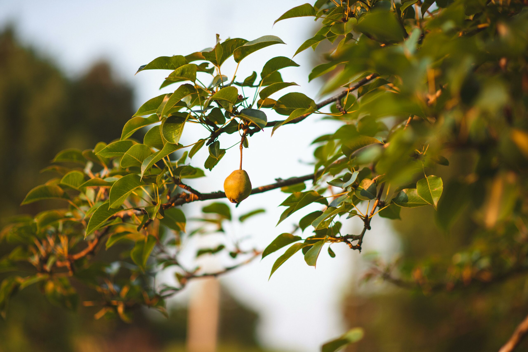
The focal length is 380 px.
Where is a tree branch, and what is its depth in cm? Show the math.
Position in the image: (304, 116)
Edges: (208, 144), (379, 75)
Apparent size = √((379 - 208)² + (144 - 75)²) = 184 px
True size ≈ 28.3 cm
Distance = focal length · true size / apparent size = 380 · 28.3 / 184 = 58.4 cm
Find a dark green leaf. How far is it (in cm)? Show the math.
Position in the image: (164, 63)
Edges: (138, 69), (185, 59)
Apparent size = √((185 - 138)² + (69 - 59)²) = 48 px
True size ≈ 6.3 cm
Distance = focal length · true size / apparent size = 380 · 6.3 / 48 = 49.9 cm
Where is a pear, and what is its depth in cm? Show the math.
Position in the image: (237, 186)
Edges: (234, 202), (241, 170)
Apparent size = √((241 - 234)² + (202 - 170)²) = 33 px
True size ≈ 4.7 cm
Distance = focal length · true size / apparent size = 380 · 4.7 / 33 = 54.1 cm
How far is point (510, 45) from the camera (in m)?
0.283
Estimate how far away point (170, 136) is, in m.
0.495
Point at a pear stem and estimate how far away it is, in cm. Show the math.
Position in the image: (241, 148)
Edges: (240, 169), (244, 133)
Apparent size = √((244 - 240)² + (169 - 133)²) = 36 px
True size ≈ 5.1 cm
Distance = focal length · true size / apparent size = 380 · 5.1 / 36 = 53.8 cm
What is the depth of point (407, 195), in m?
0.509
